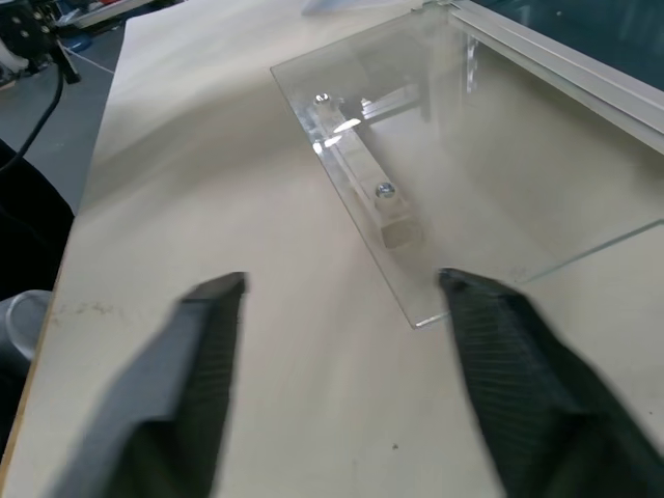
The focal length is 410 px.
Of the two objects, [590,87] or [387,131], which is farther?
[387,131]

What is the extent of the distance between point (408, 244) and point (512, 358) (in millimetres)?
137

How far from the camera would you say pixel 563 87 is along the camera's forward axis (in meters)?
0.21

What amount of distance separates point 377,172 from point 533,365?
0.19 meters

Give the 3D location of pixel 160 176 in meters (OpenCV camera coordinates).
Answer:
(-0.127, -0.055, 0.313)

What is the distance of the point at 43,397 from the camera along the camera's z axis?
0.686ft

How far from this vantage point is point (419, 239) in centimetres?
20.4

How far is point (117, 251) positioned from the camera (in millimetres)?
268

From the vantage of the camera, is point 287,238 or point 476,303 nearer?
point 476,303

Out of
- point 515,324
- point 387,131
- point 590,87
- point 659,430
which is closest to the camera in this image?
point 515,324

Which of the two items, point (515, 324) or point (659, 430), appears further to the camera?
point (659, 430)

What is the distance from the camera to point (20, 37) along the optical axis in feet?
1.05

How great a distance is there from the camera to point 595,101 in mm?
195

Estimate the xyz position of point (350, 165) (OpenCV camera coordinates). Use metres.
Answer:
(0.015, -0.051, 0.250)

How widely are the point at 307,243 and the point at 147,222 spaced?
0.13 meters

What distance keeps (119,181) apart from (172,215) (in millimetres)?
84

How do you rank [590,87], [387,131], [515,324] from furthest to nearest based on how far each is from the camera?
[387,131] > [590,87] > [515,324]

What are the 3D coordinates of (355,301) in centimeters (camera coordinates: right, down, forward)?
(1.3, 2.4, 18.7)

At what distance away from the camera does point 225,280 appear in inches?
3.72

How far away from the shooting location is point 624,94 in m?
0.18

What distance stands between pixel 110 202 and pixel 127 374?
0.28 metres

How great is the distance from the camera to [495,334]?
0.07m

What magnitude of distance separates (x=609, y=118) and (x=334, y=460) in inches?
7.68
